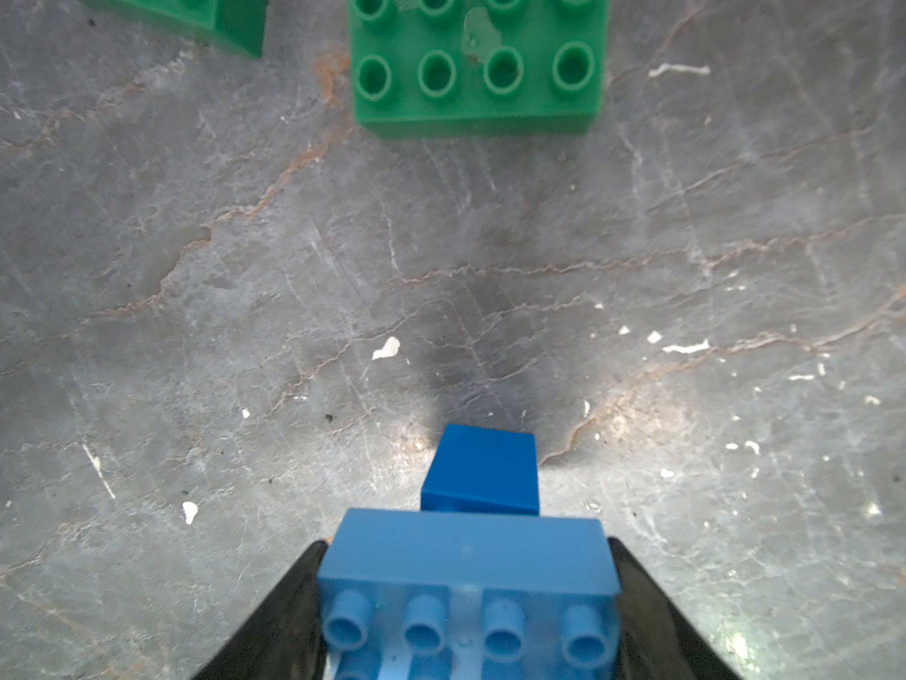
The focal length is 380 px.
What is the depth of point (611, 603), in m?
0.07
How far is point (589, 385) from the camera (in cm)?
12.7
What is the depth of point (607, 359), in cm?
12.4
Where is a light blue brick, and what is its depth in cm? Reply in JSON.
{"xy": [458, 596], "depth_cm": 7.6}
